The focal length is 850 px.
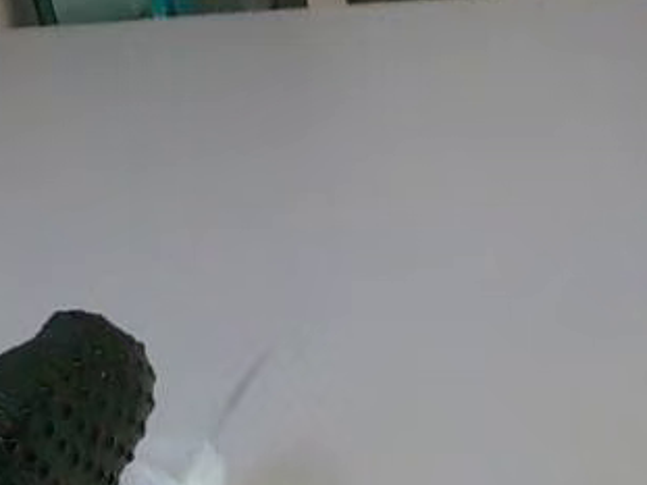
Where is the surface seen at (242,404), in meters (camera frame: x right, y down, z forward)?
(-0.021, 0.043, 0.222)

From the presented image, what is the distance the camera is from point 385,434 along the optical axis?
0.20 metres

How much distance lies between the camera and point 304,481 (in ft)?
0.64

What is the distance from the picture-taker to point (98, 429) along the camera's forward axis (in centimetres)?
8.7

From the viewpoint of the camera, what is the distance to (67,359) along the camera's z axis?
0.08 meters

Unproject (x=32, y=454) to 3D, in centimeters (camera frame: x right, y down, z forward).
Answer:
(-2.5, 1.8, 7.3)

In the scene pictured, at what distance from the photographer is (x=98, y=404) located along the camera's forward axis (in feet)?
0.28

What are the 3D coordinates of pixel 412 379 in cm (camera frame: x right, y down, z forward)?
(2.4, 3.6, 22.0)

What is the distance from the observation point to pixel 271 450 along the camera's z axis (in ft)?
0.67

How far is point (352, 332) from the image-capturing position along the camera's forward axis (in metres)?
0.24

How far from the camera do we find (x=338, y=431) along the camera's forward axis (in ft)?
0.68

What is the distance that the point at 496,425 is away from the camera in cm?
19.9
